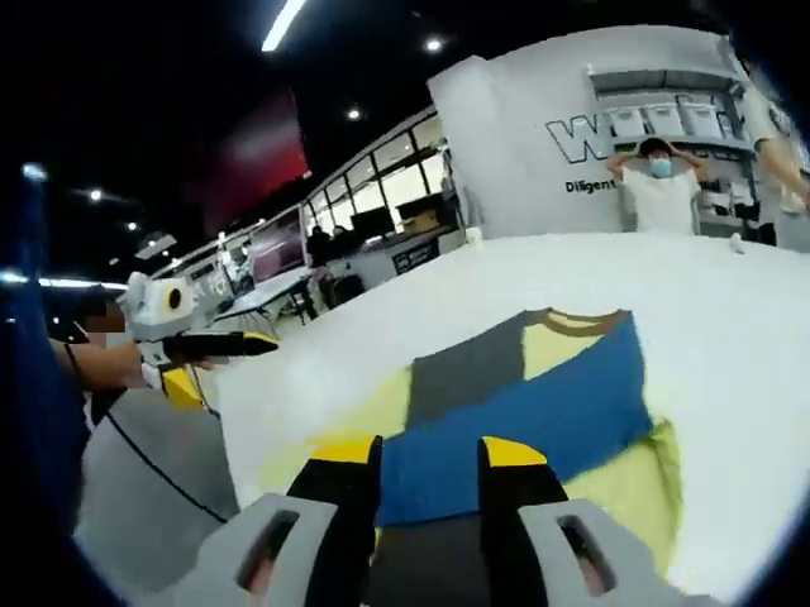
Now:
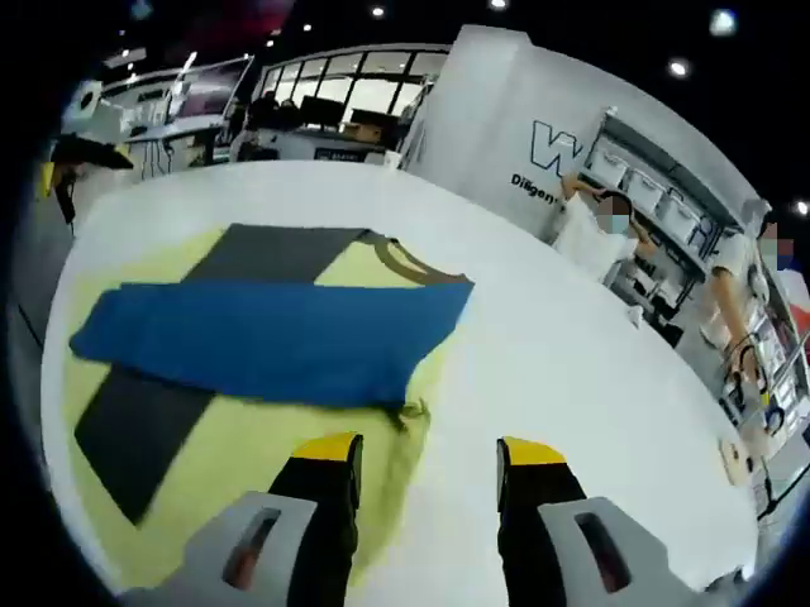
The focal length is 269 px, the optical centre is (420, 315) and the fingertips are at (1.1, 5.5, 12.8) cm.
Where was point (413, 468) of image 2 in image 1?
[678, 463]
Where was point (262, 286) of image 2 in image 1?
[488, 400]
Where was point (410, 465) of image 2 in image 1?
[676, 463]
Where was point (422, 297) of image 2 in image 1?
[608, 345]
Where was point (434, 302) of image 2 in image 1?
[618, 343]
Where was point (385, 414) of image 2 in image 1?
[641, 442]
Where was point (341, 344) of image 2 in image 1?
[584, 412]
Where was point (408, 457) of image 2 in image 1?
[672, 458]
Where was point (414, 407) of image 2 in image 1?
[660, 425]
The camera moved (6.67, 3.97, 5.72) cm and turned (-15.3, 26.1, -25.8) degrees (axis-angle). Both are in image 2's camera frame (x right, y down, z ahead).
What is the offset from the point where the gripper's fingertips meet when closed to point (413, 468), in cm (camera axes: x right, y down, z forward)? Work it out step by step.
Match in image 1: (678, 463)
Lens distortion: too large to triangulate
Depth ≈ 13.9 cm
Right of the camera ≈ -0.4 cm
Down from the camera ≈ 8.9 cm
Offset = (right, down, depth) - fingertips = (-0.4, 8.9, 13.9) - (1.1, 5.5, 12.8) = (-1.5, 3.4, 1.1) cm
Between the fingers? no
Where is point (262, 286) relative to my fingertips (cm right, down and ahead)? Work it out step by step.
Match in image 1: (488, 400)
Lens distortion: too large to triangulate
Depth ≈ 21.7 cm
Right of the camera ≈ -14.6 cm
Down from the camera ≈ -2.7 cm
Offset = (right, down, depth) - fingertips = (-14.6, -2.7, 21.7) - (1.1, 5.5, 12.8) = (-15.7, -8.2, 8.9) cm
Between the fingers? no
